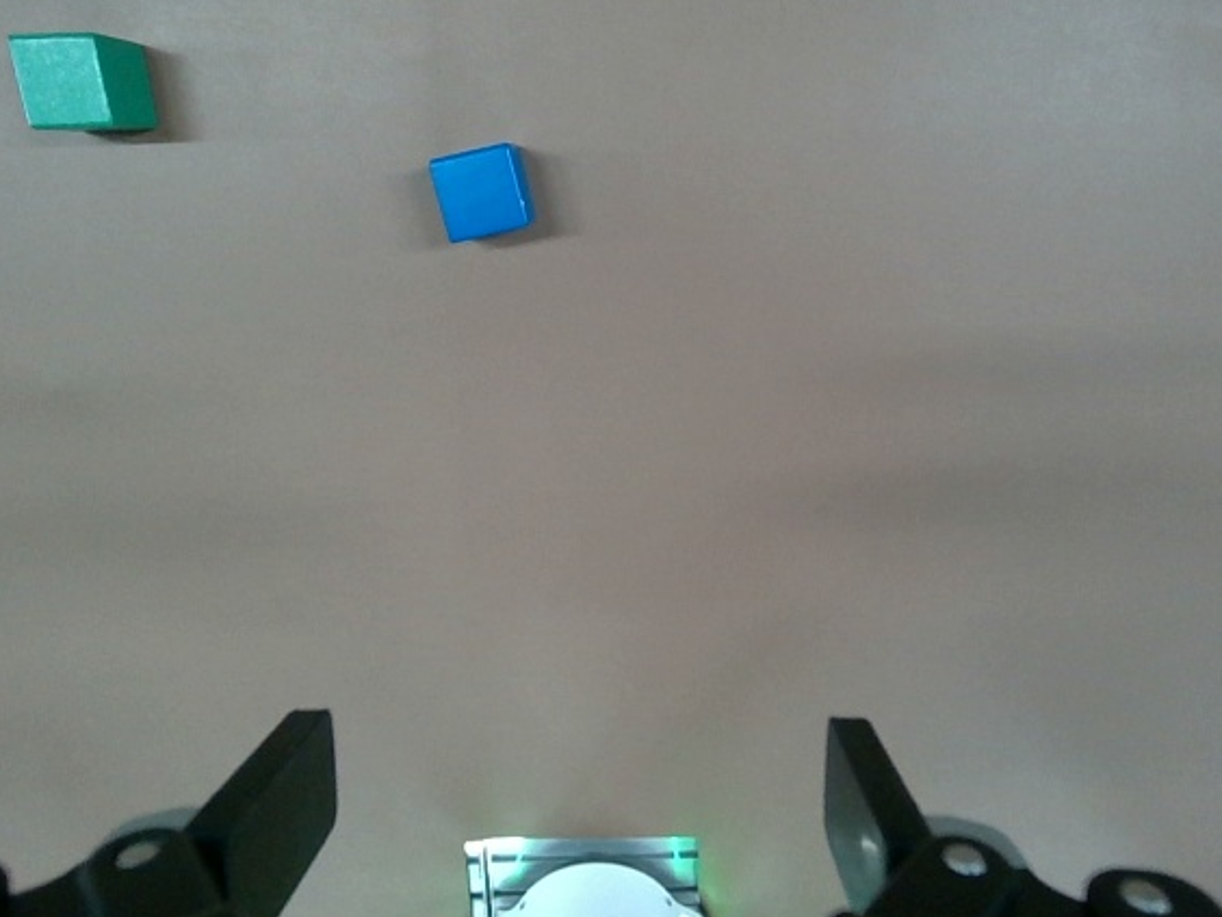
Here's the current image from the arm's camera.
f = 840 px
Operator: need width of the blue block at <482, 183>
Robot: 5.4 centimeters.
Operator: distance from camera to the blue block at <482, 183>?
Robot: 49.4 centimeters.
